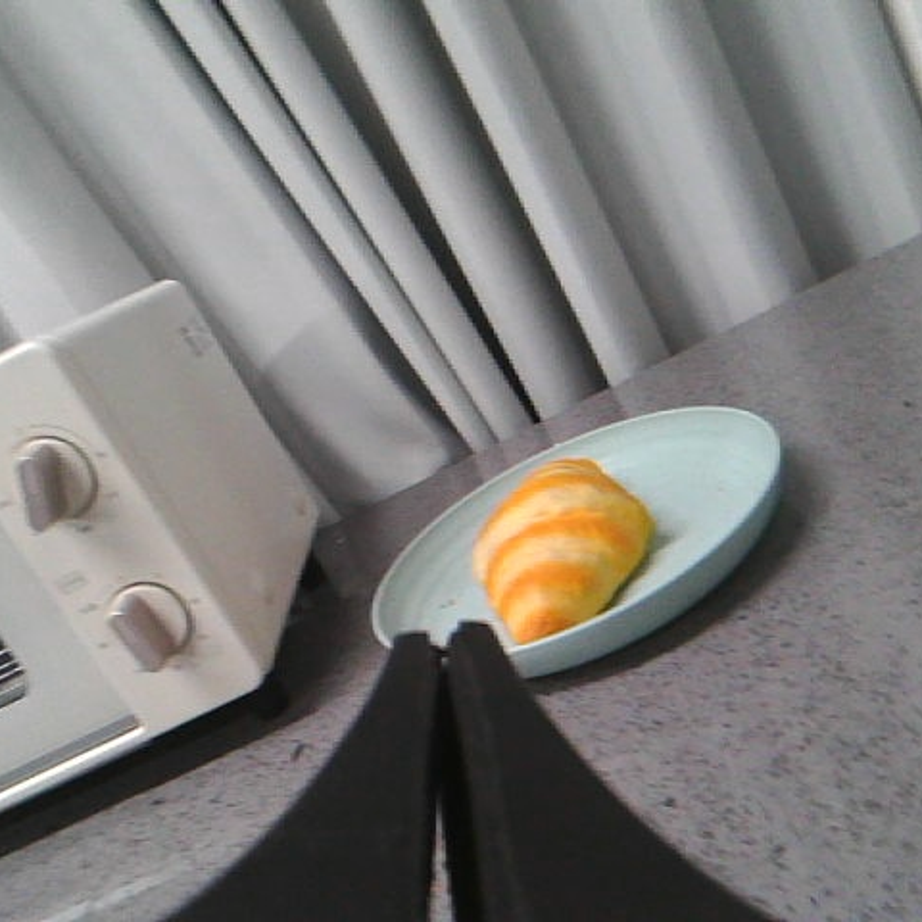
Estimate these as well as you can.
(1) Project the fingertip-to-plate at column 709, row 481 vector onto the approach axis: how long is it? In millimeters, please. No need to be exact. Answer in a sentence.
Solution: The along-axis distance from the fingertips to the plate at column 709, row 481 works out to 309 millimeters.
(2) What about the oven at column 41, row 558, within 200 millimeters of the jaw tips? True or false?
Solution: false
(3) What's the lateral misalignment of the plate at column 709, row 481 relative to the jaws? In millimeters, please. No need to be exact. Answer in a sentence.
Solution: The left/right displacement of the plate at column 709, row 481 relative to the tool tip is 127 millimeters right.
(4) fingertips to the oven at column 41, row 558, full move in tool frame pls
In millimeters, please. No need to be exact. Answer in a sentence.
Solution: Using the gripper's own axes, the move from the fingertips to the oven at column 41, row 558 is 173 millimeters left, 120 millimeters down and 268 millimeters forward.
